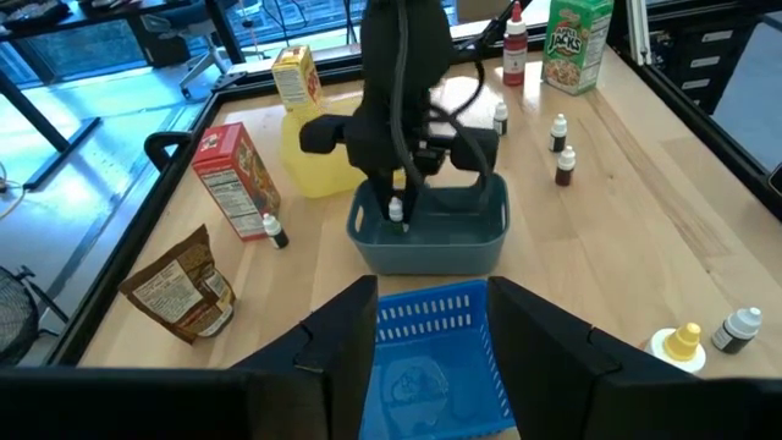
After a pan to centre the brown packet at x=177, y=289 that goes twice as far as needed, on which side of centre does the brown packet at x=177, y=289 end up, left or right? Right
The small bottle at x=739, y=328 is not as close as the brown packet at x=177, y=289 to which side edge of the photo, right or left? Left
